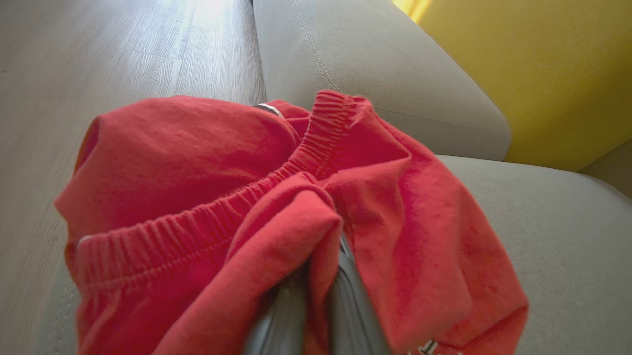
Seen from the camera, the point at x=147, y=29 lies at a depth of 96.8 cm.
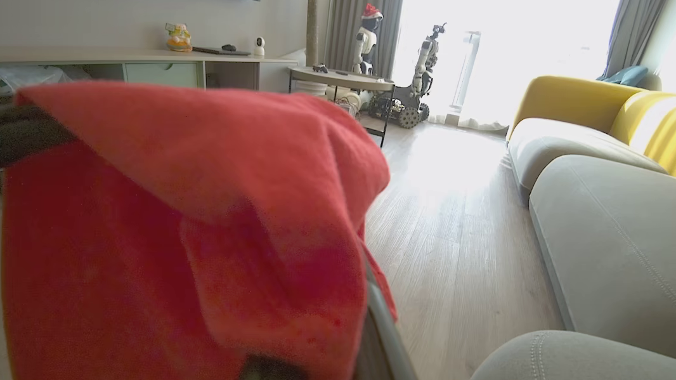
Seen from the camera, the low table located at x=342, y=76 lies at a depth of 235.4 cm.
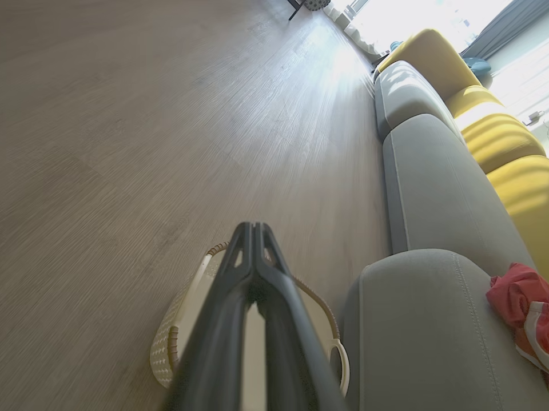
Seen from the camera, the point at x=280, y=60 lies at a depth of 152.1 cm.
